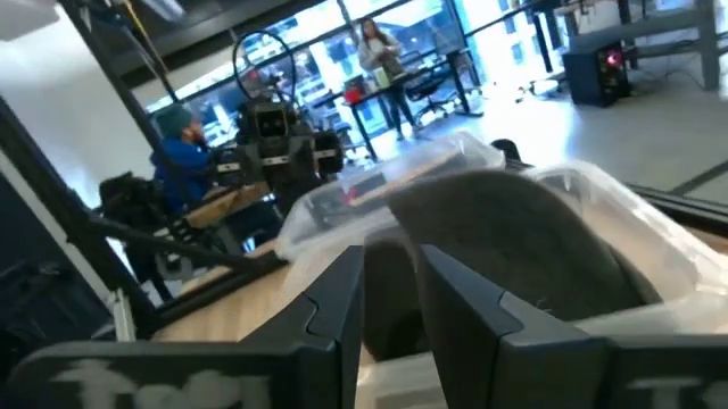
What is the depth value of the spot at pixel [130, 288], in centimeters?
67.1cm
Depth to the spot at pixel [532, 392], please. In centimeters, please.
4.9cm
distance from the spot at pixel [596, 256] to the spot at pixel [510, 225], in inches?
1.7in
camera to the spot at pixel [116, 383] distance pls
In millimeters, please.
33mm
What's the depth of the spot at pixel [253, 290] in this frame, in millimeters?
692mm
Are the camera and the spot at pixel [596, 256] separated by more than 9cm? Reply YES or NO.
YES
